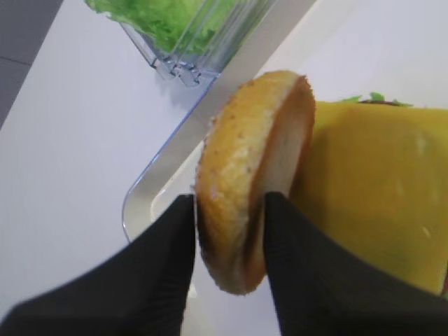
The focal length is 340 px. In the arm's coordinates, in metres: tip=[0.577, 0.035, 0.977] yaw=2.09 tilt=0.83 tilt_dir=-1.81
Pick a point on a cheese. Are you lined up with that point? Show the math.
Cheese: pixel (371, 190)
Spot straight below the gripper: (227, 231)
Offset right in the image ≈ 0.032 m
Offset up in the image ≈ 0.015 m
Image right, in the arm's axes = (cos(yaw), sin(yaw)) = (cos(2.09), sin(2.09)) = (-0.496, 0.868)
Image up, in the arm's axes = (-sin(yaw), cos(yaw)) = (-0.868, -0.496)
Move = offset right × image right + offset up × image up = 0.032 × (-0.496, 0.868) + 0.015 × (-0.868, -0.496) = (-0.029, 0.020) m
Goal = tip + move = (0.577, 0.035) + (-0.029, 0.020) = (0.548, 0.055) m
Distance to move = √((-0.029)² + 0.020²) = 0.035 m
Lined up (within 0.02 m)? 0.035 ≥ 0.02, so no
